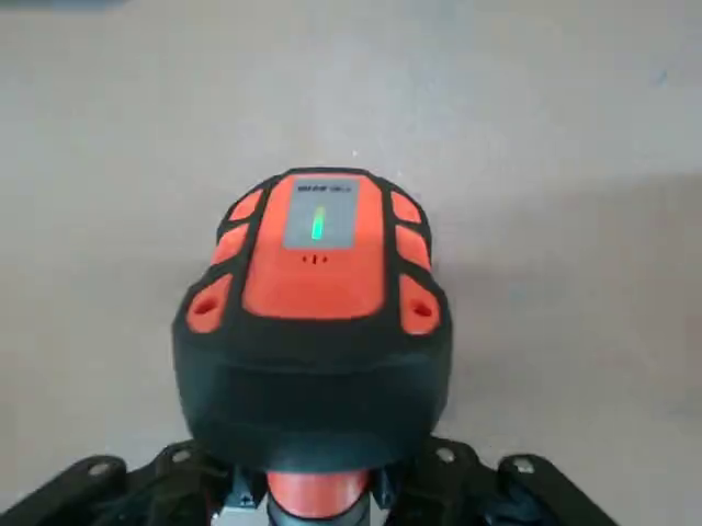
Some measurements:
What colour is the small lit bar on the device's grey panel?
The small lit bar is green.
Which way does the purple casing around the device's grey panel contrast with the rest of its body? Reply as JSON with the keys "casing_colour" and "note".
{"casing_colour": "orange-red", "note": "The casing around the grey panel isn't purple; it is orange-red, and it stands out against the black body."}
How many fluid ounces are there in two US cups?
There are 16 US fluid ounces in two US cups.
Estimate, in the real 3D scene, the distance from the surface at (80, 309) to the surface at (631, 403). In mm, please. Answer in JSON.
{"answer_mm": 309}
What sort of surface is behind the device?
A plain, pale greyish surface
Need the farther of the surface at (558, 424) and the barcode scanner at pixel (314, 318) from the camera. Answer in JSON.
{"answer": "surface at (558, 424)"}
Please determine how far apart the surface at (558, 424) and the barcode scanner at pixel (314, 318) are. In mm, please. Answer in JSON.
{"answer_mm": 213}
